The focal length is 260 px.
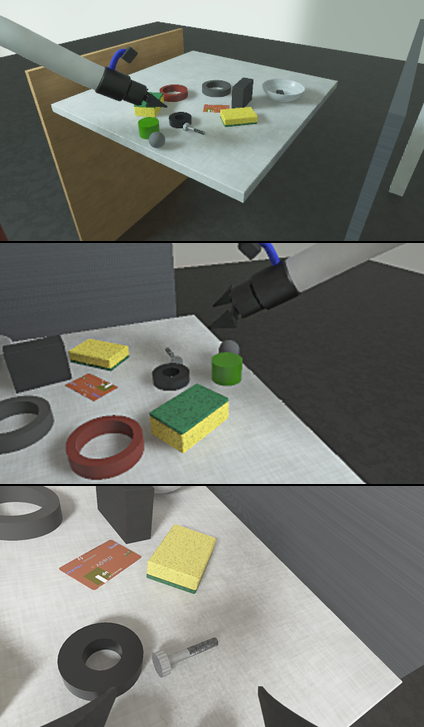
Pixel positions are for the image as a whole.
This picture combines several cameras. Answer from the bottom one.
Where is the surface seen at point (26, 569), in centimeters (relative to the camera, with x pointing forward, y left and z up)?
(28.8, 20.8, 4.1)

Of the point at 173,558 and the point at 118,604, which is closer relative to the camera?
the point at 118,604

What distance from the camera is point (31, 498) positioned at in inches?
14.32

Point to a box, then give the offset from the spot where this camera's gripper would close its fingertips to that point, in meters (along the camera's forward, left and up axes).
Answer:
(127, 510), offset (0.194, 0.094, 0.163)

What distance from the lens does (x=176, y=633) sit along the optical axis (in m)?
0.279

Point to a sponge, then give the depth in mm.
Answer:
(181, 558), 324 mm

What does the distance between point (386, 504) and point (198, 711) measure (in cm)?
48.3

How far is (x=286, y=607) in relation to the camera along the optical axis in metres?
0.351

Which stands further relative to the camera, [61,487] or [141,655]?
[61,487]

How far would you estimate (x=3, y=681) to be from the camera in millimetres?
207

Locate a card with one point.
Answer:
(100, 564)

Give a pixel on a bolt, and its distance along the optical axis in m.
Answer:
[166,661], 0.228 m

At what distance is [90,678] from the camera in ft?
0.678

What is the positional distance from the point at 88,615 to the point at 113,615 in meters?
0.024

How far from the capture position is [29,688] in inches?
8.21

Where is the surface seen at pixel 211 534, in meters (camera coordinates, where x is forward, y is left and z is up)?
(0.428, 0.001, 0.119)

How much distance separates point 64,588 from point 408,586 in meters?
0.546

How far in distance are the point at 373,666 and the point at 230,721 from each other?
8.07 inches

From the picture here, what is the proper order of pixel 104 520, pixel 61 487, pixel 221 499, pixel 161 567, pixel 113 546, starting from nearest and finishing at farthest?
pixel 161 567 < pixel 113 546 < pixel 104 520 < pixel 61 487 < pixel 221 499

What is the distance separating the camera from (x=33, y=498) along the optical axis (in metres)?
0.364

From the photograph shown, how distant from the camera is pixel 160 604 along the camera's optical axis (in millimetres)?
300
